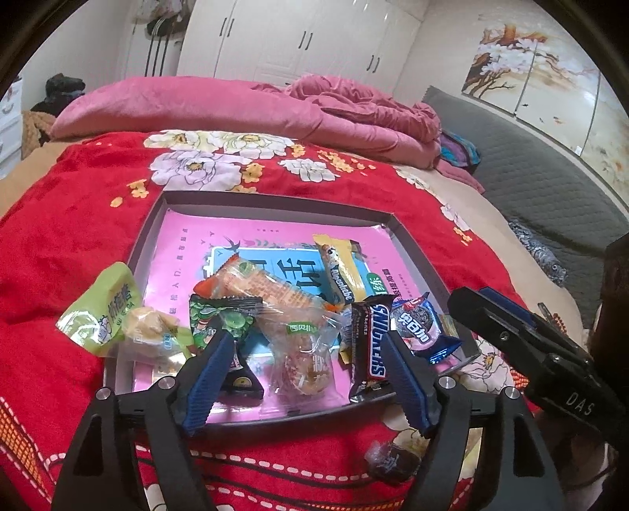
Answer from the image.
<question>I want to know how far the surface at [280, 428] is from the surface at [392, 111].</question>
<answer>98.8 centimetres</answer>
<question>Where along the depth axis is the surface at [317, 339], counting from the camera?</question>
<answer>13.7 centimetres</answer>
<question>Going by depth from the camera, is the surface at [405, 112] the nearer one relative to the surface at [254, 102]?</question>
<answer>no</answer>
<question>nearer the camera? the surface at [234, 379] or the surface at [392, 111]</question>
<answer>the surface at [234, 379]</answer>
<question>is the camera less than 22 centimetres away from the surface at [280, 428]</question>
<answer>yes</answer>
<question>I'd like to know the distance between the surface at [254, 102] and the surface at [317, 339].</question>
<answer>61.8 centimetres</answer>
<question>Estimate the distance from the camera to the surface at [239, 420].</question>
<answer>12.7 centimetres</answer>
